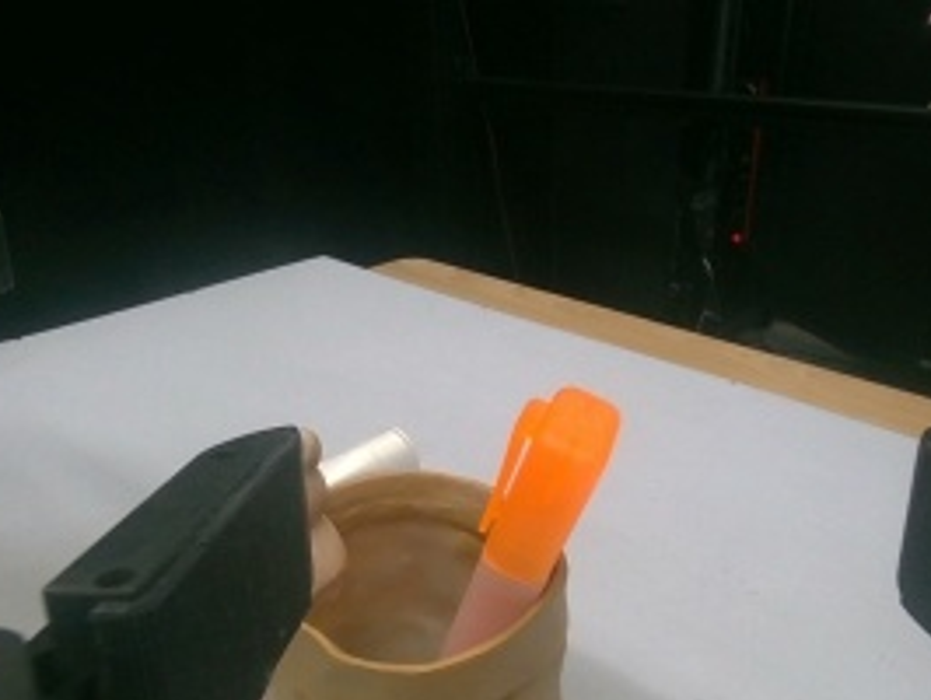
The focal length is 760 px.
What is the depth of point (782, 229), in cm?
196.7
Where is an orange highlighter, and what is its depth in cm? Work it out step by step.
Location: (565, 432)
Edges: (488, 511), (560, 547)
Size in the image = √((560 - 488)² + (547 - 511)²) = 80 px
Physical size ≈ 1.7 cm
Depth = focal length × physical size / size in the image = 760 × 1.7 / 80 = 16.1 cm
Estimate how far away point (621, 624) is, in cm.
26.9
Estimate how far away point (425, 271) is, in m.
0.686
